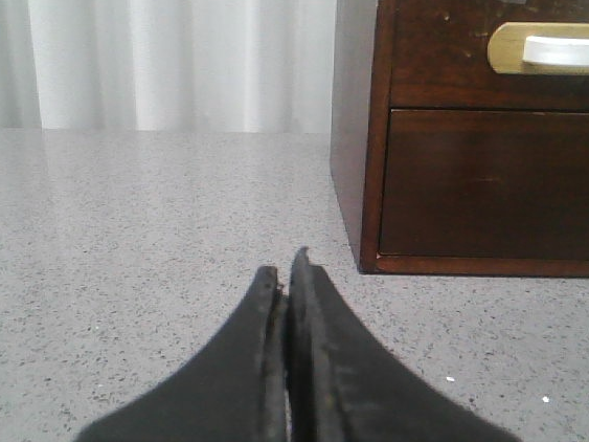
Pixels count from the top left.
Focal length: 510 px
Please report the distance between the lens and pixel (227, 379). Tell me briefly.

In this image, the depth of pixel (227, 379) is roughly 2.6 inches.

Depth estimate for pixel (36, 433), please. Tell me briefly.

Measured from the camera, pixel (36, 433) is 8.8 inches away.

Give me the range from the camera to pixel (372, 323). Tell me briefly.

Along the camera's viewing axis, pixel (372, 323) is 11.9 inches out.

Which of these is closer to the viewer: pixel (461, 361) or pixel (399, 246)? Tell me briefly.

Of pixel (399, 246) and pixel (461, 361), the one nearer the lens is pixel (461, 361).

